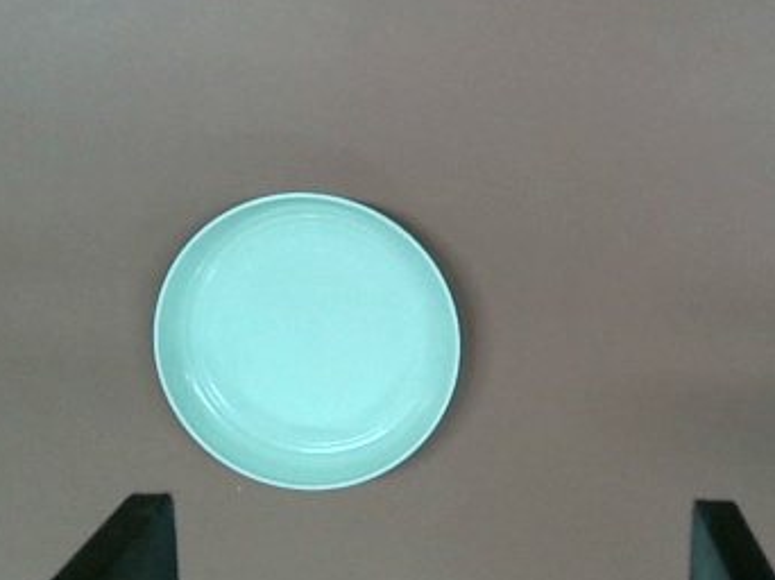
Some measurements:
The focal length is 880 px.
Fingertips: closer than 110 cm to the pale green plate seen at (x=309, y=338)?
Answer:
yes
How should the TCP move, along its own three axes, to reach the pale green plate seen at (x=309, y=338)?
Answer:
11.2 cm left, 8.1 cm down and 41.6 cm forward
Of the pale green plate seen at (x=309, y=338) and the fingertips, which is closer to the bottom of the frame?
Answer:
the fingertips
